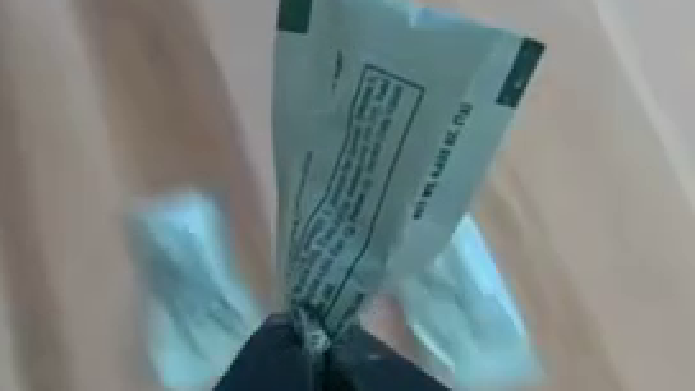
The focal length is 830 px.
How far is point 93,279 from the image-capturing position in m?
0.254

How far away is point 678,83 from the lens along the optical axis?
11.83 inches

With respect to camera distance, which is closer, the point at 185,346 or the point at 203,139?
the point at 185,346

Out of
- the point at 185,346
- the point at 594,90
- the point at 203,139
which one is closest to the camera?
the point at 185,346

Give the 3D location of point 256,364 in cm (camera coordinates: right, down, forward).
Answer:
(-1.0, 1.8, 8.8)

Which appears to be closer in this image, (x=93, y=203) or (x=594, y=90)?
(x=93, y=203)

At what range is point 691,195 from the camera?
286 millimetres

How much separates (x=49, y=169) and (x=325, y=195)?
19.0 cm

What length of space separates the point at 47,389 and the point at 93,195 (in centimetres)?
6.3

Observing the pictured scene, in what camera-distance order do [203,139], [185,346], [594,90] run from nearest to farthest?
[185,346]
[203,139]
[594,90]

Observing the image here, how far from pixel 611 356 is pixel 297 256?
0.617ft

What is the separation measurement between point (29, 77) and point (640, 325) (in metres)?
0.215

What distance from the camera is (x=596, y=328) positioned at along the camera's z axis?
0.267m

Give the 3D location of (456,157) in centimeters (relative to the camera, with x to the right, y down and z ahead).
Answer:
(1.1, -0.4, 9.3)

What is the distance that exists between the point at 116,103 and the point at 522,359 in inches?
6.11

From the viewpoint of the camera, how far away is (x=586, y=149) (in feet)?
0.945

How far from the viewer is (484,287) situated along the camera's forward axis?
0.871ft

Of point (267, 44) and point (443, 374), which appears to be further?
point (267, 44)

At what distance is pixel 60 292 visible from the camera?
0.825 feet

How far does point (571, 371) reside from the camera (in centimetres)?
26.1

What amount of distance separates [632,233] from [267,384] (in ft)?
0.720

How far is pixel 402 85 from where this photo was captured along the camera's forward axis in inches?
3.65

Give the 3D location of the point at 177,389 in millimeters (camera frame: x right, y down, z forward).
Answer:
(-51, 58, 242)
